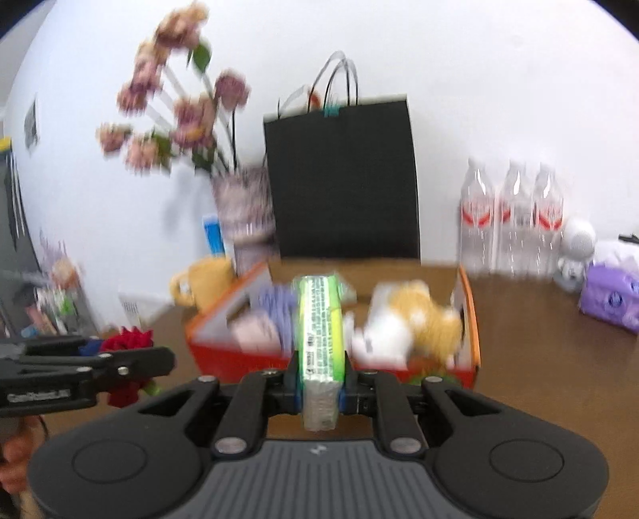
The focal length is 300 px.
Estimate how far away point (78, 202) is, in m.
1.00
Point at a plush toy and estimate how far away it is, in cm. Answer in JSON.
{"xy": [415, 319], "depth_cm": 30.8}
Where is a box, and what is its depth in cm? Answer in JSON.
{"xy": [471, 319], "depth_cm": 28.3}
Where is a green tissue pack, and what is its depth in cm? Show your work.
Location: (320, 319)
Edge pixels: (299, 354), (344, 351)
Apparent size = sqrt((344 - 299)^2 + (354 - 351)^2) = 45 px
Real size ≈ 1.7 cm
Distance from the camera = focal length * real size / apparent size = 300 * 1.7 / 45 = 11.3 cm
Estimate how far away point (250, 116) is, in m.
0.56
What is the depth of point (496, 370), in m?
0.30
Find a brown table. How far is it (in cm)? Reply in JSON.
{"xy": [559, 359], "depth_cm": 28.3}
